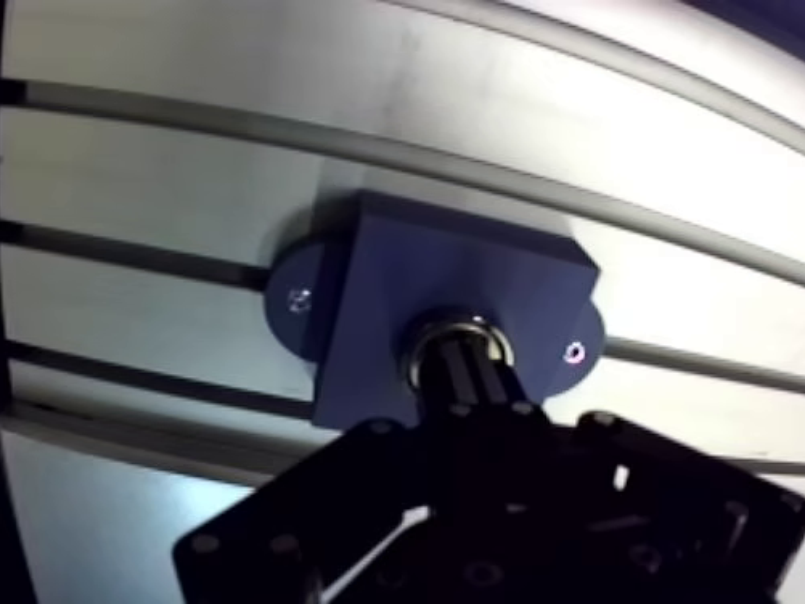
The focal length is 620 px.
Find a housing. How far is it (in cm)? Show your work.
Location: (375, 289)
Endpoints: (266, 319), (595, 286)
Span in pixels = sqrt((595 - 266)^2 + (319 - 286)^2) = 331 px
Physical span ≈ 10.4 cm
Distance = focal length * physical span / span in pixels = 620 * 10.4 / 331 = 19.5 cm
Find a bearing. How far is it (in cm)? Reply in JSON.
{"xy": [452, 325], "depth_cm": 17.8}
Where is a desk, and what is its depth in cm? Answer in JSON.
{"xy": [142, 167], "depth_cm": 18.4}
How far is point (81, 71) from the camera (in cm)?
16.7
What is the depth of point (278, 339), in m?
0.214
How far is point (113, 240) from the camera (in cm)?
20.1
